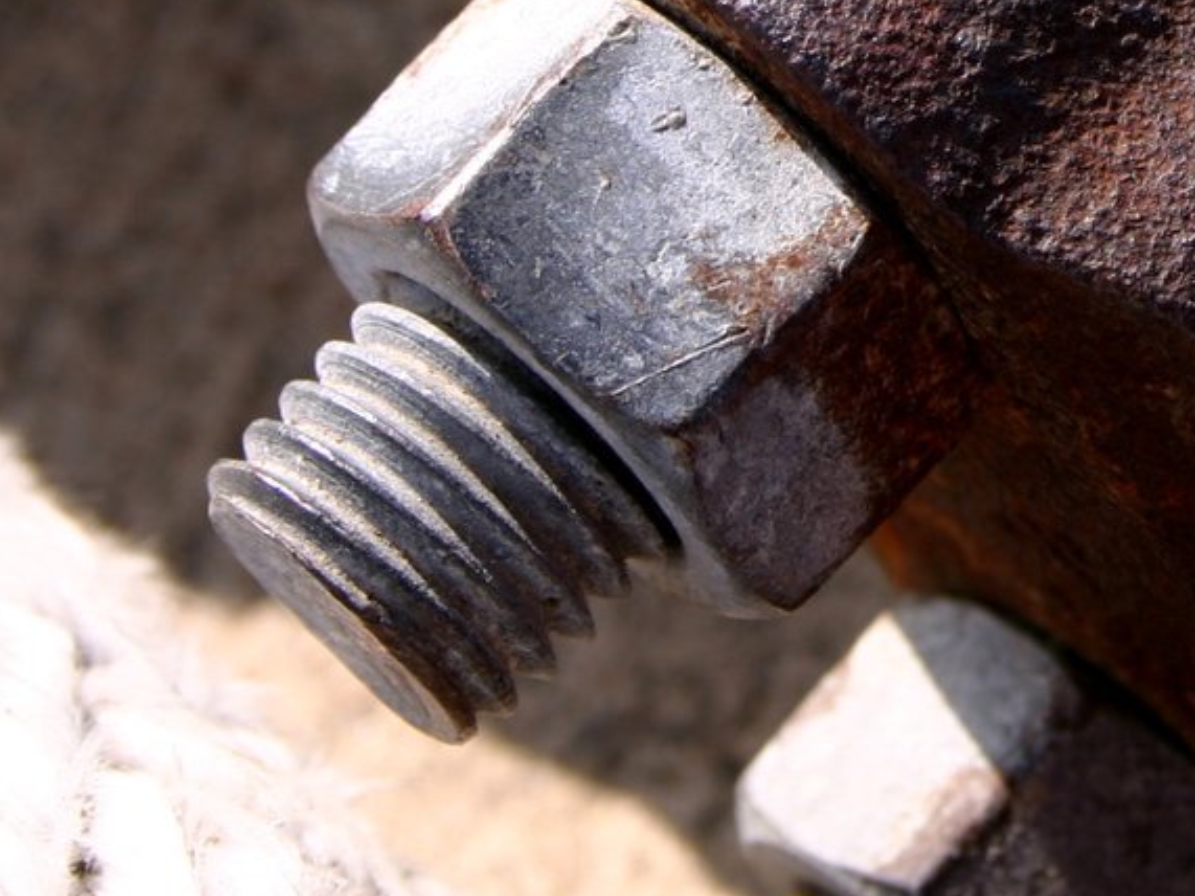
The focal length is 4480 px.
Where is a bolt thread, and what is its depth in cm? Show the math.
Pixel: (434, 516)
Endpoints: (279, 396), (584, 633)
Size in pixels = √((584 − 279)² + (633 − 396)²) = 386 px
Actual size ≈ 1.6 cm
Depth = focal length × actual size ÷ size in pixels = 4480 × 1.6 ÷ 386 = 18.6 cm
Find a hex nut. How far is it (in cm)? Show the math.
Pixel: (656, 275)
Endpoints: (421, 53), (903, 497)
Size in pixels = √((903 − 421)² + (497 − 53)²) = 655 px
Actual size ≈ 2.6 cm
Depth = focal length × actual size ÷ size in pixels = 4480 × 2.6 ÷ 655 = 17.8 cm
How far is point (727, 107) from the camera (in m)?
0.179
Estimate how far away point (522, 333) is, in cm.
17.9
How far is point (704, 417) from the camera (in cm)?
17.8
